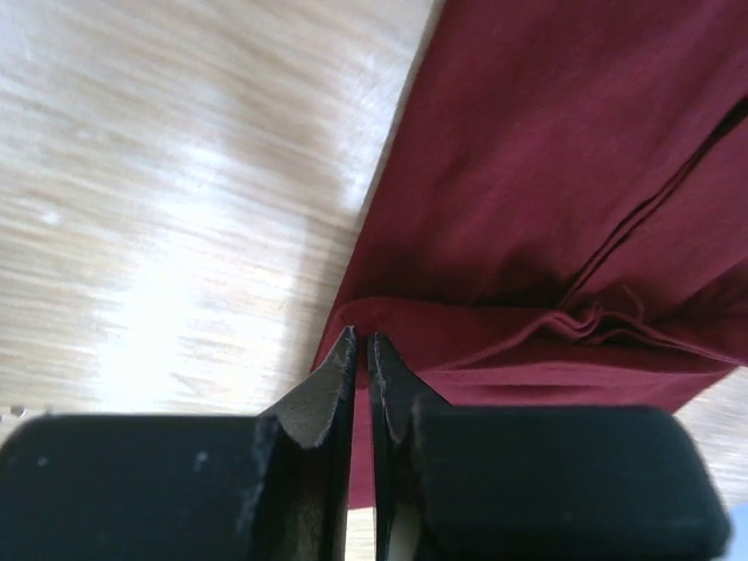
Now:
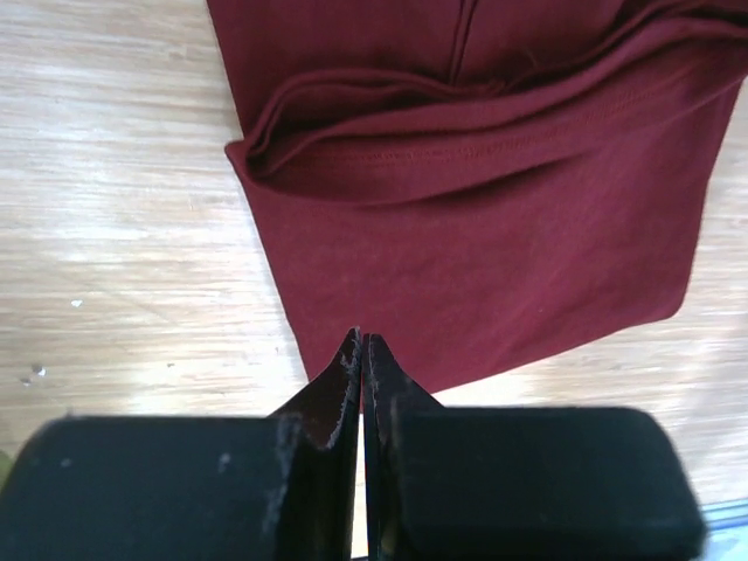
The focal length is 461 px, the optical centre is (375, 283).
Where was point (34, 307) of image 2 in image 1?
[50, 356]
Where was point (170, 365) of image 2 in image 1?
hidden
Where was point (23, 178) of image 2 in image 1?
[115, 241]
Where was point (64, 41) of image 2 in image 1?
[244, 136]
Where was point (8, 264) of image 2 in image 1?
[44, 313]
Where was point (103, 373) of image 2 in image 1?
hidden
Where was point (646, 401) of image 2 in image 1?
hidden
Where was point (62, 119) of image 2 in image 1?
[195, 201]
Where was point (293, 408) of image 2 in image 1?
on the gripper
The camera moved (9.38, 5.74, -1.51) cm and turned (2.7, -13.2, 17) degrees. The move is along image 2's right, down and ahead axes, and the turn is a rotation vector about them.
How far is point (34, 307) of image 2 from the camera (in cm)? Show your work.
Same point in image 1: (50, 356)
Lens distortion: small
With the camera's turn undone = (50, 356) rotated by (-2.7, 13.2, -17) degrees = (218, 437)
Shift in x = 218 - 34 = 184 px
Pixels from centre = 218 - 375 = -157 px
Depth = (focal length * move right - pixels from centre * move ahead) / shift = (461 * 9.38 - (-157) * (-1.51)) / 184 = (4324.18 - 237.07) / 184 = 4087.11 / 184 = 22.2 cm
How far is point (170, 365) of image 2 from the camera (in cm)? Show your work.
Same point in image 1: hidden, so can't triangulate
Depth by eye ≈ 25.8 cm
